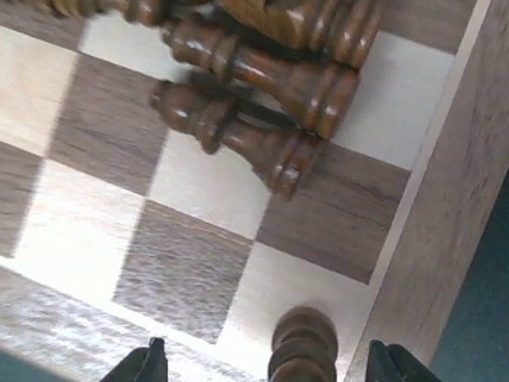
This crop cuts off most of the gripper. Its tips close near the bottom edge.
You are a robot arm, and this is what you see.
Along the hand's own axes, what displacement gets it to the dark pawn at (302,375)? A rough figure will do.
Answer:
Right: 7mm, down: 11mm, forward: 12mm
